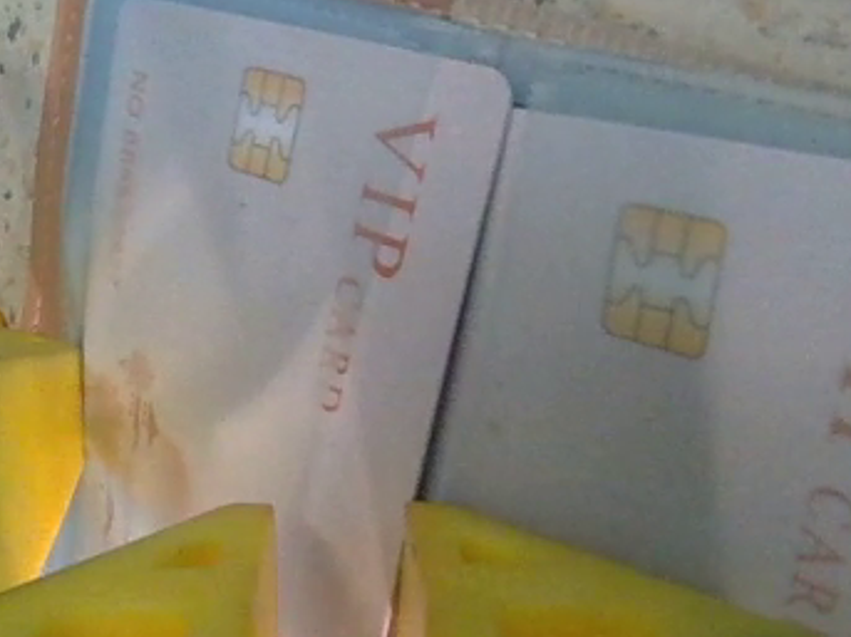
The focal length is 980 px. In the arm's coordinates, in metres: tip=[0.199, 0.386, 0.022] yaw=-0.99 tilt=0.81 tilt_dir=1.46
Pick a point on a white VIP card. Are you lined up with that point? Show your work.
White VIP card: at (777, 380)
Where the gripper would land if lowered straight down: (416, 518)
Offset right in the image ≈ 0.036 m
Offset up in the image ≈ 0.018 m
Image right, in the arm's axes = (cos(yaw), sin(yaw)) = (cos(-0.99), sin(-0.99)) = (0.549, -0.836)
Image up, in the arm's axes = (-sin(yaw), cos(yaw)) = (0.836, 0.549)
Move = offset right · image right + offset up · image up = 0.036 · (0.549, -0.836) + 0.018 · (0.836, 0.549) = (0.035, -0.020) m
Goal = tip + move = (0.199, 0.386) + (0.035, -0.020) = (0.234, 0.366) m
Length of the move = √(0.035² + (-0.020)²) = 0.040 m
Lined up (within 0.02 m)? 0.040 ≥ 0.02, so no
